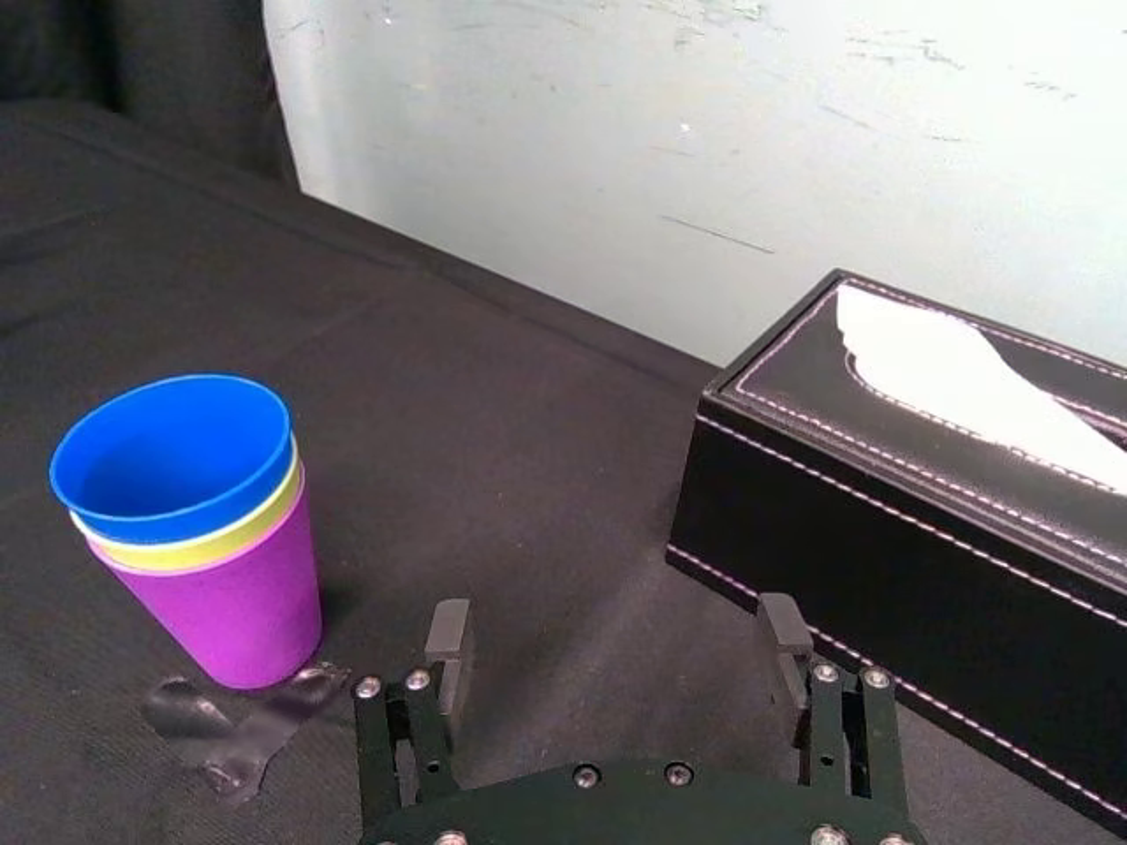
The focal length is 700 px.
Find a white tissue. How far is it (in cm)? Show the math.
Location: (988, 381)
Edge pixels: (964, 434), (999, 353)
Size in the image = sqrt((999 - 964)^2 + (434 - 353)^2) = 88 px
Actual size ≈ 3.2 cm
Distance = focal length * actual size / size in the image = 700 * 3.2 / 88 = 25.5 cm
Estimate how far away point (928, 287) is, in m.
0.563
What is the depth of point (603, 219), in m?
0.737
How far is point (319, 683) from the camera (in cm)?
25.5
